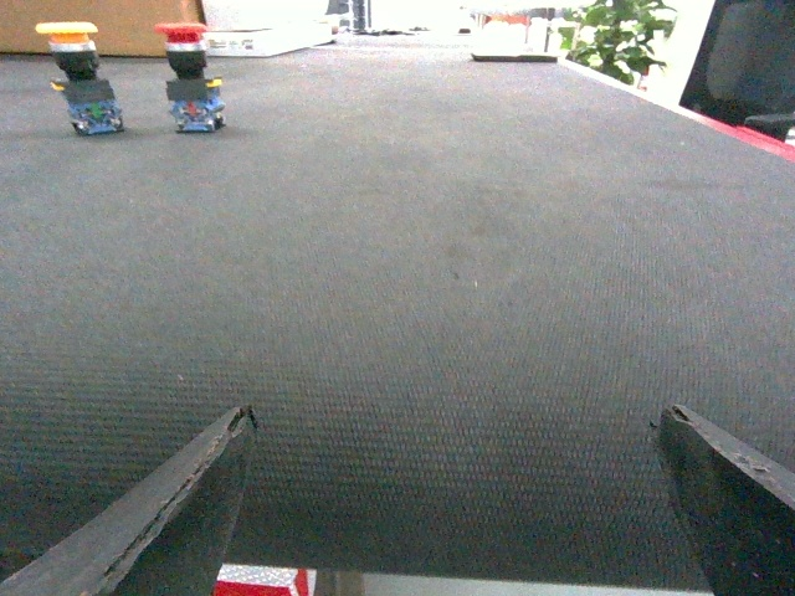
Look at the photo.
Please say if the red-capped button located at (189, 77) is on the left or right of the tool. left
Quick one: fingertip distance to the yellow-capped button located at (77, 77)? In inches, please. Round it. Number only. 17
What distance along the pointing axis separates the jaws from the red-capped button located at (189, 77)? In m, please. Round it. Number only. 0.35
